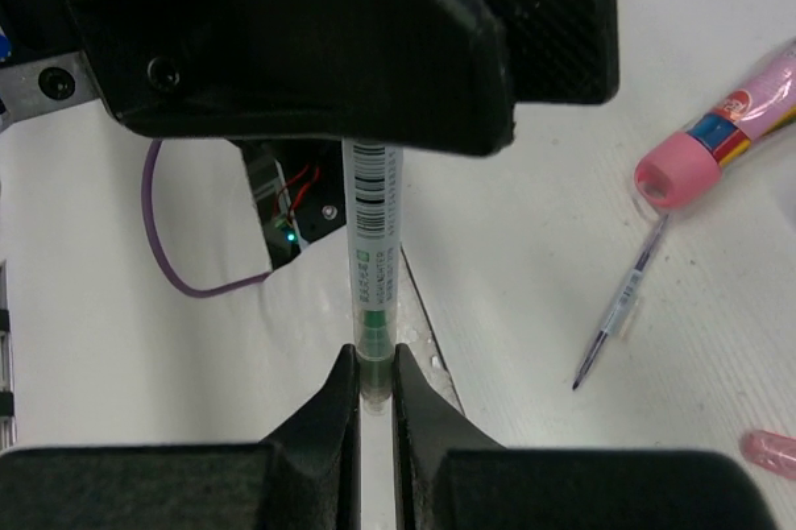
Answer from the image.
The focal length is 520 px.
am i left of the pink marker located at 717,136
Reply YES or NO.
YES

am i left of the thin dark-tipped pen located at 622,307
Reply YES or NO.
YES

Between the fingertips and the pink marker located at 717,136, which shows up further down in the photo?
the fingertips

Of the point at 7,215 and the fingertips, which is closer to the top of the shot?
the point at 7,215

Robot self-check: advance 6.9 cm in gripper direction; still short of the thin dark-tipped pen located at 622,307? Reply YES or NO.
YES

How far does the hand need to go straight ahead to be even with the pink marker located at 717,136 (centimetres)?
19.3

